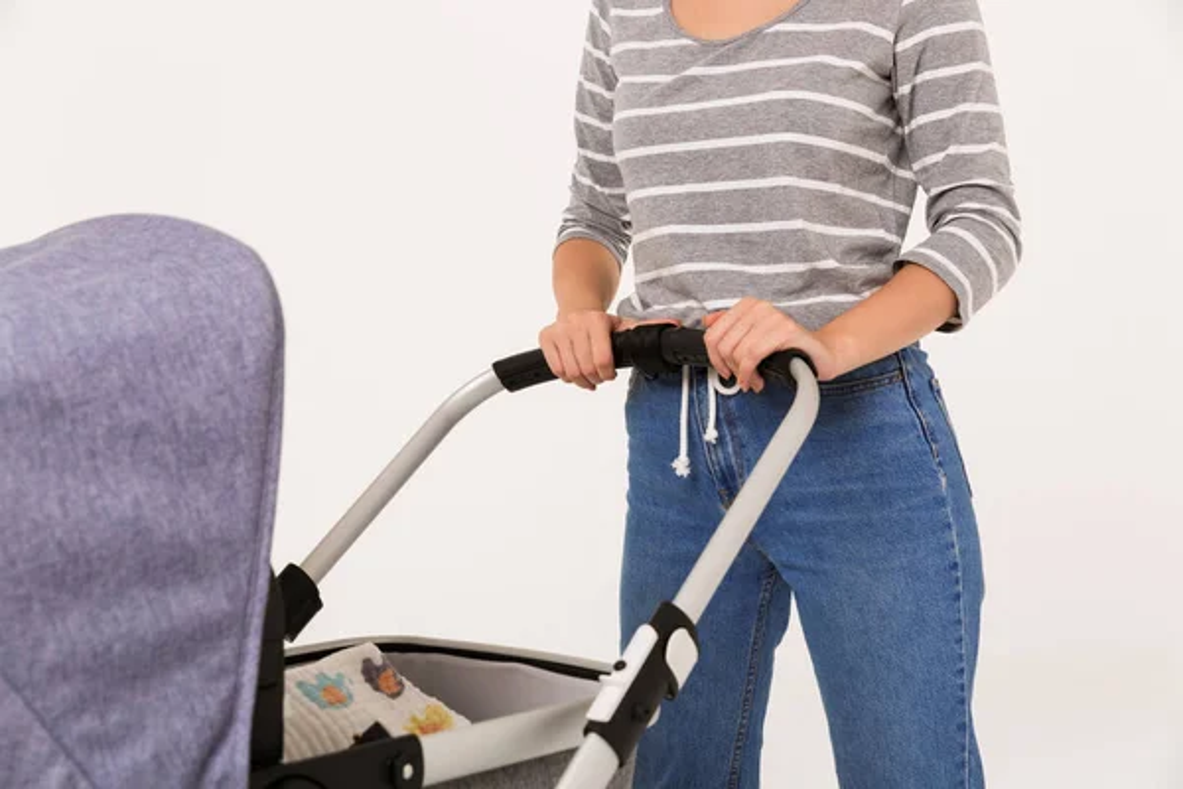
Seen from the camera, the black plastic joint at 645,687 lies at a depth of 220 cm.
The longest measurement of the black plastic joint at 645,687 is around 13 cm.
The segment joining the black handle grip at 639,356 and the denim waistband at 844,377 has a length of 20 cm.
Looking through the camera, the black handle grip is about 253 cm away.
